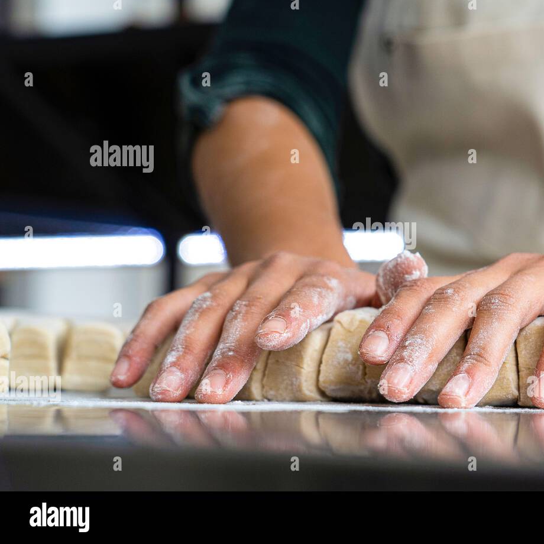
What distance is the cut dough piece at 348,360 from the camera at?
Estimated at 21.1 inches.

Could you tell me how far apart the cut dough piece at 348,360 and the surface at 502,31 really are?
14.0 inches or so.

Depth estimate for the surface at 214,151, please.
I'd estimate 31.4 inches.

For the log: distance between the surface at 214,151 and the surface at 162,387?
Somewhere around 12.2 inches.

i need the depth for the surface at 502,31
About 31.6 inches.

